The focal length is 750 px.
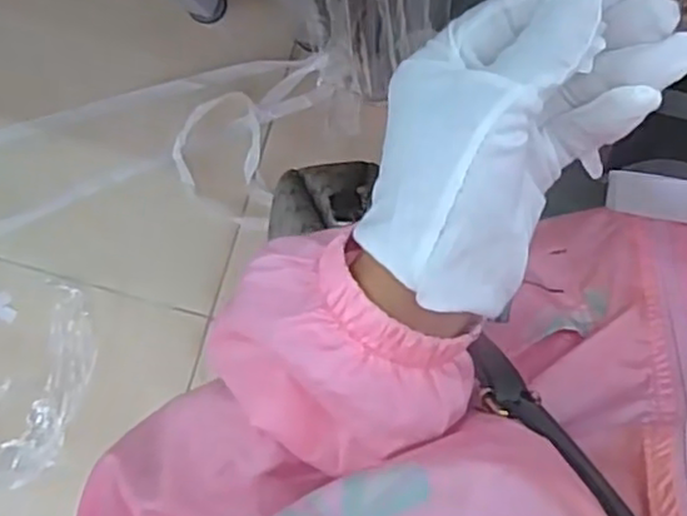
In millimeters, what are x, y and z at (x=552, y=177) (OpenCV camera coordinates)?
(80, -31, 275)

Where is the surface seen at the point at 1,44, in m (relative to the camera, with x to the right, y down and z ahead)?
(-0.464, -0.299, 1.048)

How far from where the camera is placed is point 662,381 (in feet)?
1.08

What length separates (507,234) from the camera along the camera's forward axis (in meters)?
0.24

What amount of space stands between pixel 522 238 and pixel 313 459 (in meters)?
0.10

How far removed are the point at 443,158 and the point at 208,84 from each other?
84.3cm

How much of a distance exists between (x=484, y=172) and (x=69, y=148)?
0.93m

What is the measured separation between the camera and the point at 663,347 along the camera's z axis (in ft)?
1.12

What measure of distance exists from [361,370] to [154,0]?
2.994 ft

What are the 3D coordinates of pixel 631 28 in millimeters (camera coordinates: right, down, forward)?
(99, -79, 240)

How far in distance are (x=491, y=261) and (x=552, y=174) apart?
0.06 m

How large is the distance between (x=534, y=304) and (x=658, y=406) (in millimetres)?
77

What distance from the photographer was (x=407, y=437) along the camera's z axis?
0.833 feet

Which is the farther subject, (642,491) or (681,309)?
(681,309)

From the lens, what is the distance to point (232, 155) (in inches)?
40.47

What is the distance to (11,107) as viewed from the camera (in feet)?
3.51

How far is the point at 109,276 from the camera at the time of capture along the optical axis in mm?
1058

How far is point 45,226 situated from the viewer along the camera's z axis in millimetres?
1049

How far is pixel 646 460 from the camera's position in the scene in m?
0.26

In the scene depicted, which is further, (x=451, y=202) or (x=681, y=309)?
(x=681, y=309)
